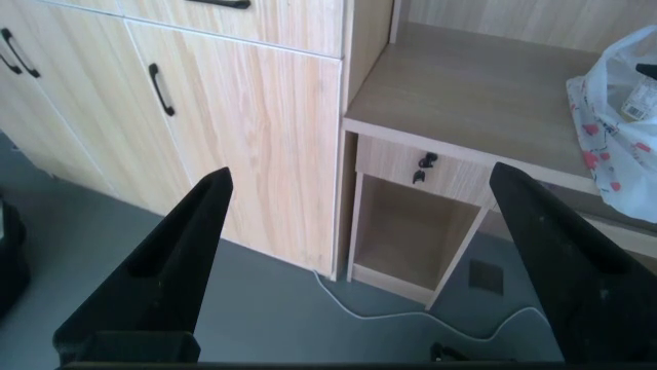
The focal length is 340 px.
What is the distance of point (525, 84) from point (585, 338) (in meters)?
0.76

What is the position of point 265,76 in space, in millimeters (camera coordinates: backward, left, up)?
(-605, 113, 217)

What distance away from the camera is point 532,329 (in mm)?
1032

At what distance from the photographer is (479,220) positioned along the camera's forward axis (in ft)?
2.34

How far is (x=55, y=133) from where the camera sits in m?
1.03

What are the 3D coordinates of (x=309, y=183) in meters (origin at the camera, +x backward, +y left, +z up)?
(-0.779, 0.042, 0.028)

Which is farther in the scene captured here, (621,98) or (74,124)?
(74,124)

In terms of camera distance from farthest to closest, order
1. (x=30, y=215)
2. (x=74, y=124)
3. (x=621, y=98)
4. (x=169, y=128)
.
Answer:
(x=30, y=215) > (x=74, y=124) > (x=169, y=128) > (x=621, y=98)

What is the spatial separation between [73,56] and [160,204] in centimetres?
51.6

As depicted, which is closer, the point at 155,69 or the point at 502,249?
the point at 155,69

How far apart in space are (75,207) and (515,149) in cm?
148.2

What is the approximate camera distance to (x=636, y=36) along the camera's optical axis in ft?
1.91

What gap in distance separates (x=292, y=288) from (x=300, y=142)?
1.948ft

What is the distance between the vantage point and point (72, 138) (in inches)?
40.20

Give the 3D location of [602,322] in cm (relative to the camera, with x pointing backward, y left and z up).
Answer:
(-7.6, -6.3, -2.9)

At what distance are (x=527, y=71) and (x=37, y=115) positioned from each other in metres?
1.34

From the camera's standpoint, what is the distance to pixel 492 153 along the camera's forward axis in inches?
22.15

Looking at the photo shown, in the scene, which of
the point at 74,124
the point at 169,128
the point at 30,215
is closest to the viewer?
the point at 169,128

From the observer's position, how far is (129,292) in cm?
7.6

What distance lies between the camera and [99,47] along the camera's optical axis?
27.39 inches

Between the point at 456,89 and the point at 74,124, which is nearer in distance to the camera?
the point at 456,89

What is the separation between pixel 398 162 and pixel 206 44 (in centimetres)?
41.9

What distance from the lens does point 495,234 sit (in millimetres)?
1216
